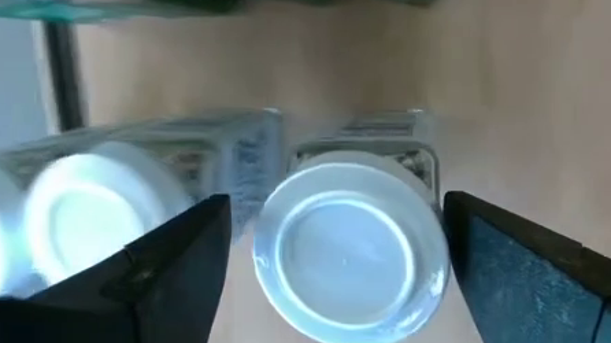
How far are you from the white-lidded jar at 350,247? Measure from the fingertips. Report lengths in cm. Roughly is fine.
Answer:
2
